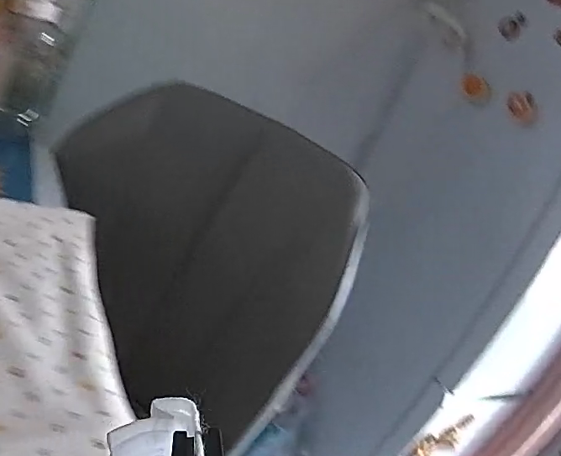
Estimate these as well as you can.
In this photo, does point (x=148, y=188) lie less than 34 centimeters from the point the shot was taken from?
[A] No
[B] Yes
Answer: A
